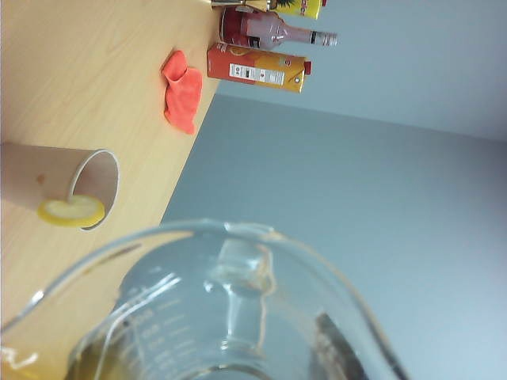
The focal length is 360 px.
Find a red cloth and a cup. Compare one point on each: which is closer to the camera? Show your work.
Red cloth: pixel (184, 90), depth ≈ 68.1 cm
Cup: pixel (37, 173), depth ≈ 30.2 cm
Depths: 30.2 < 68.1
Closer to the camera: cup
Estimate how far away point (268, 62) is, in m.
0.836
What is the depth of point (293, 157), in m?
2.218
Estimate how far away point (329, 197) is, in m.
2.011
